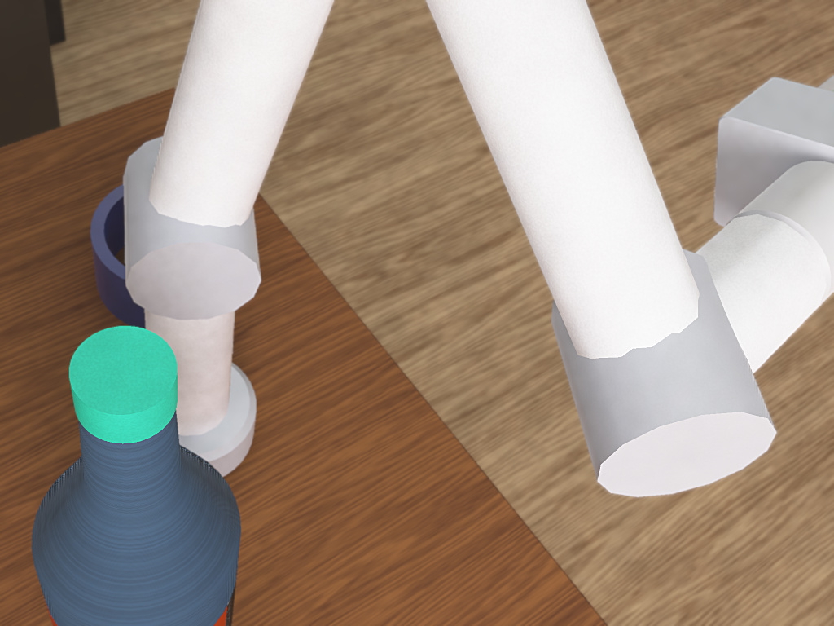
**Question:** how far apart the spot at [830, 250] and the bottle @ [134, 501]
[centimetres] Roughly is fine.
**Answer:** 25

**Question:** Which is closer: the bottle @ [134, 501], the spot at [177, 363]?
**Answer:** bottle @ [134, 501]

**Question:** Can you measure the spot at [199, 432] to the spot at [58, 93], in centimetres? Roughly is fine.
**Answer:** 144

**Question:** Tell me how far into the scene the spot at [55, 381] sits, measured from the camera. [centimetres] Roughly is fine.
**Answer:** 63

